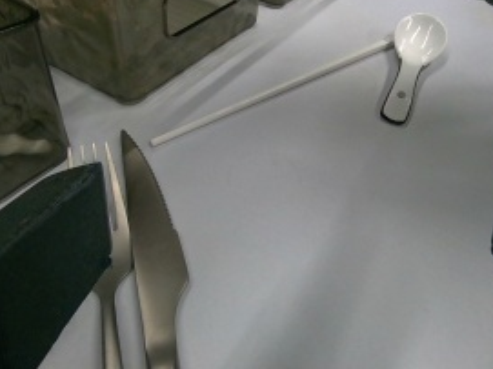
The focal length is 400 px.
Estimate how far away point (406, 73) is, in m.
0.299
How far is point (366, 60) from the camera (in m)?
0.311
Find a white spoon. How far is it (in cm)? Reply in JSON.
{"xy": [419, 33], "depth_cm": 32.2}
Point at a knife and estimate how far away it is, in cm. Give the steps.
Location: (157, 248)
Endpoints: (134, 251), (181, 246)
Apparent size = √((181 - 134)² + (251 - 246)²) = 47 px
Real size ≈ 2.0 cm
Depth = focal length × real size / apparent size = 400 × 2.0 / 47 = 17.0 cm
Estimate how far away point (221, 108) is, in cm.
25.0
